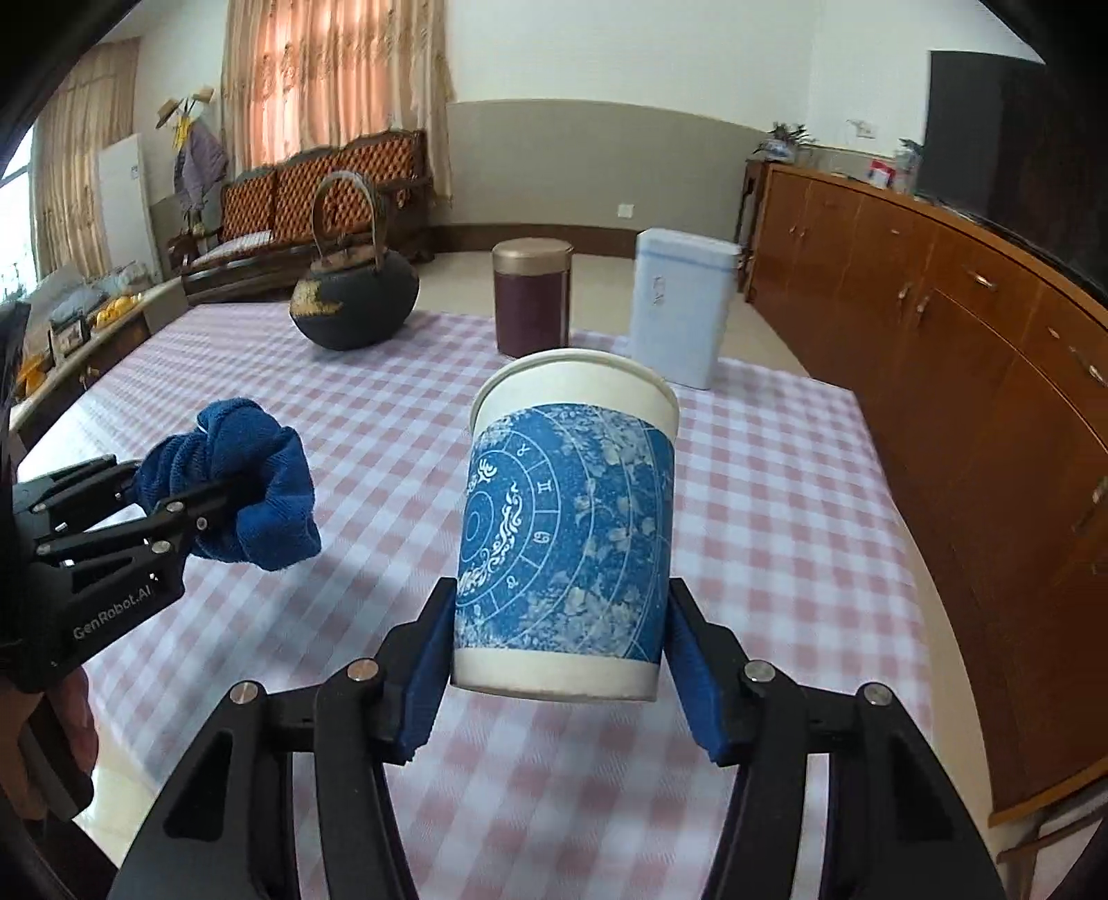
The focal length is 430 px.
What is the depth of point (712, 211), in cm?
201.4
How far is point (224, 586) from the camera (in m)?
0.19
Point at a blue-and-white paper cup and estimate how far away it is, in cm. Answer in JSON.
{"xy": [567, 520], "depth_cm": 9.2}
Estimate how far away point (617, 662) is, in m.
0.09
